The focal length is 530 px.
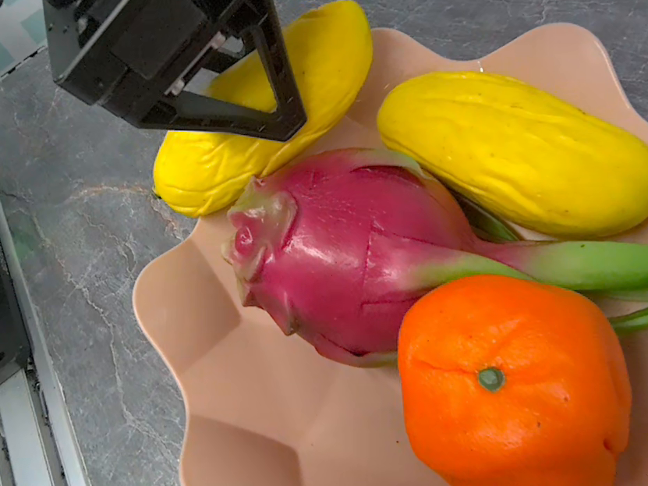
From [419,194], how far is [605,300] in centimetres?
7.9

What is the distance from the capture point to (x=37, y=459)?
28.9cm

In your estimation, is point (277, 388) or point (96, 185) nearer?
point (277, 388)

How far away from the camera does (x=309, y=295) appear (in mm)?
210

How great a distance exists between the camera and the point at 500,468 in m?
0.156

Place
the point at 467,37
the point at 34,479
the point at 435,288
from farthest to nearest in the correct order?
the point at 467,37
the point at 34,479
the point at 435,288

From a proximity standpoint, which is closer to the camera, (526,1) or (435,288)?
(435,288)

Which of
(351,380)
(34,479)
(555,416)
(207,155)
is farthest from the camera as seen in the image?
(34,479)

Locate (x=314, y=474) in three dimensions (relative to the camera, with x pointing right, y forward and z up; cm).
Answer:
(-0.5, 22.1, -9.0)

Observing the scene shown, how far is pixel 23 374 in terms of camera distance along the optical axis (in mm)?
320

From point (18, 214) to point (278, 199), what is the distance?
0.290m

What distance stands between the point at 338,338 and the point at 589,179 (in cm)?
11.4

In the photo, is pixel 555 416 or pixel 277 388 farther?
pixel 277 388

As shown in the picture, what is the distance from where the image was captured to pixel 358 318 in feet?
0.690

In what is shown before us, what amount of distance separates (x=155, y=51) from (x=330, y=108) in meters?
0.102

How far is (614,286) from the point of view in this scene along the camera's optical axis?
0.209 metres

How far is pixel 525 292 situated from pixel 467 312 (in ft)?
0.061

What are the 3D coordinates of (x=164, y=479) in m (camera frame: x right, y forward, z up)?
(-0.084, 0.265, -0.114)

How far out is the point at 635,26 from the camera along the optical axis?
0.338 metres

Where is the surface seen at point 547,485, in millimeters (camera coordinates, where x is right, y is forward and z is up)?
(62, 156, -63)

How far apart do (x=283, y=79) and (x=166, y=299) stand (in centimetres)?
11.2

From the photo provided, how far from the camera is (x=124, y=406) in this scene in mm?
290

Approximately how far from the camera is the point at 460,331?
17.2cm
